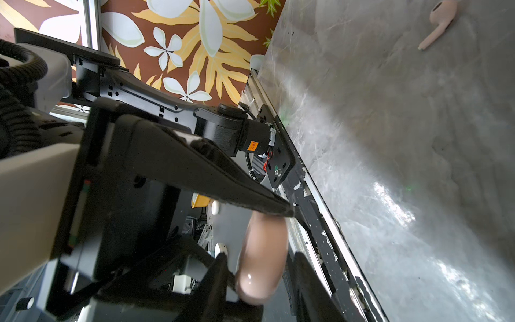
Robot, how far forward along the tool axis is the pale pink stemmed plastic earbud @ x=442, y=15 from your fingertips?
117 millimetres
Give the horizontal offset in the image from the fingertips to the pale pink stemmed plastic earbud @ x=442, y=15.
149 millimetres right
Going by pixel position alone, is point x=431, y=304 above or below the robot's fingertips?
below
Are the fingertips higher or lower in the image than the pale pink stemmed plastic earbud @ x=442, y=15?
lower
